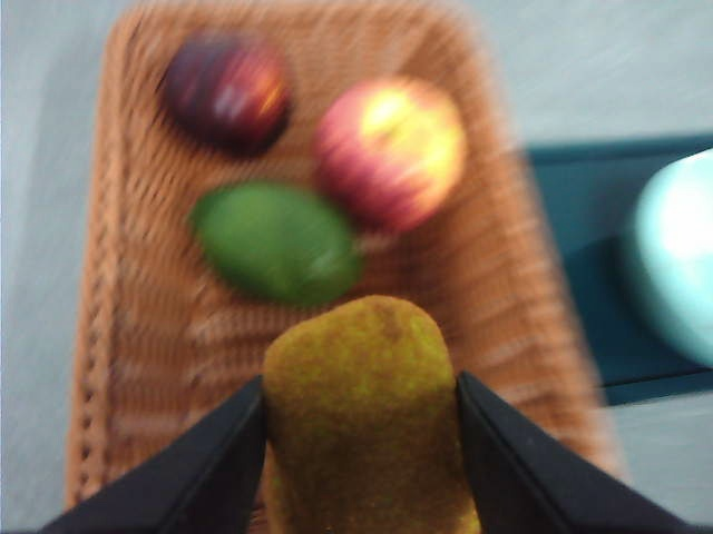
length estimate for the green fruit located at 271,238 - 3.1 inches
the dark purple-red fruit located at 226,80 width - 2.4 inches
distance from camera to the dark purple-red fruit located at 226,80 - 9.3 inches
